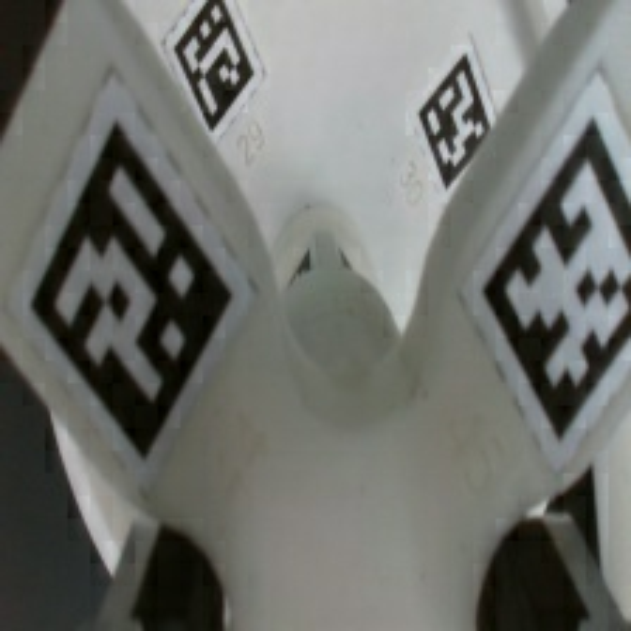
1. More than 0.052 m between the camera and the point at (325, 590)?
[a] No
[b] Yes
b
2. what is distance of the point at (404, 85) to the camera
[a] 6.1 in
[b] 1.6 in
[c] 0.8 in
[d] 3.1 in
a
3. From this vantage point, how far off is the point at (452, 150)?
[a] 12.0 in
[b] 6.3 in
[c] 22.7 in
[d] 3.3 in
b
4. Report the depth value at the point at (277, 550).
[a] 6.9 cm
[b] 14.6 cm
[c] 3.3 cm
a
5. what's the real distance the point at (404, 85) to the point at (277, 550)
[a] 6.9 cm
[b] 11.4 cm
b
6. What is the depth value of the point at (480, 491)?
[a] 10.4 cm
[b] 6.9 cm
b
